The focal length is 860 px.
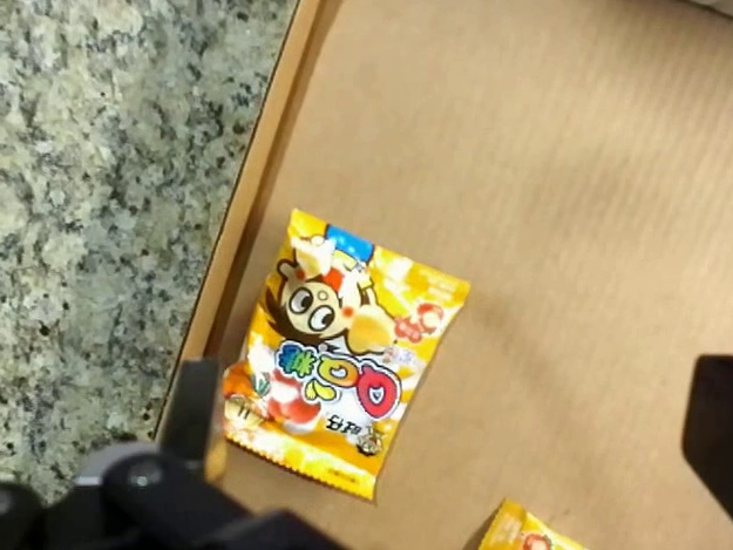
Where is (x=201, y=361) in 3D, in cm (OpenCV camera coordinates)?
(-2.9, 1.5, 15.0)

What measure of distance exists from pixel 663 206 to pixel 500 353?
0.100m

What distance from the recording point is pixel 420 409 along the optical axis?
418 millimetres

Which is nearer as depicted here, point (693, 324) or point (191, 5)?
point (191, 5)

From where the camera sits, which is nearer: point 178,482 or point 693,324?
point 178,482

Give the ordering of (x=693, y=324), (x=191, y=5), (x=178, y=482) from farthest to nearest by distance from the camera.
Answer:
(x=693, y=324)
(x=191, y=5)
(x=178, y=482)

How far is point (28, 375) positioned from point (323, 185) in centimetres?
16.8

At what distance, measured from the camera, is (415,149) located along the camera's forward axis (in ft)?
1.300

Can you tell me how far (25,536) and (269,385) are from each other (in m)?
0.309

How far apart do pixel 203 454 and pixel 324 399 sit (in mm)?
287

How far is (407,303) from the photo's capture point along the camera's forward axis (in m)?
0.405

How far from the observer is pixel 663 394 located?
426 mm

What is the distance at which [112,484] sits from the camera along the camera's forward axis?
10.9 cm

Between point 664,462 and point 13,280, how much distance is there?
32.7 cm

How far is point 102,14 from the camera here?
0.378 meters

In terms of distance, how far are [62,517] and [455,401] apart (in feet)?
1.054

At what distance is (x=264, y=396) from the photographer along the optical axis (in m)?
0.407

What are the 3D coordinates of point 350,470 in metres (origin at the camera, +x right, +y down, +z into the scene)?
(-0.008, 0.096, 0.417)

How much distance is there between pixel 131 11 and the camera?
1.244 ft

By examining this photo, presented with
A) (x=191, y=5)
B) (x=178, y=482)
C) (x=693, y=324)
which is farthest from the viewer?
(x=693, y=324)

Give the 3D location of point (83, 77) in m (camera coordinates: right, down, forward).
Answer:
(-0.127, -0.089, 0.382)

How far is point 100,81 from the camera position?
382mm

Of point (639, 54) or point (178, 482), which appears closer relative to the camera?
point (178, 482)
